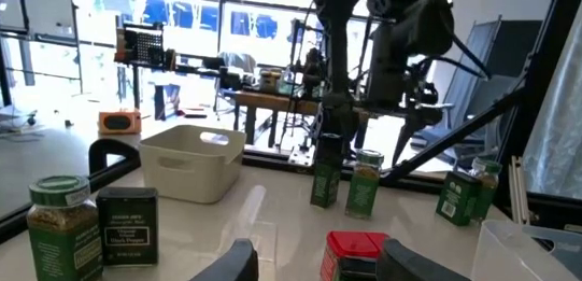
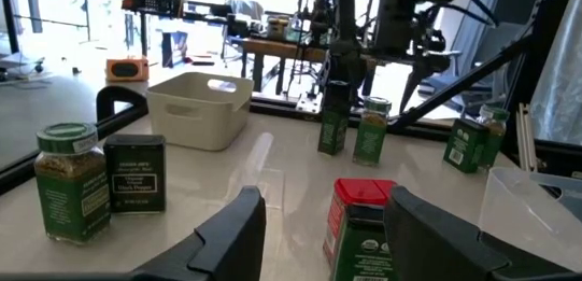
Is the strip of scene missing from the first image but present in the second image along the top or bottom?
Bottom
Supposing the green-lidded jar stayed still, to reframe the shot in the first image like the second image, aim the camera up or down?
Down
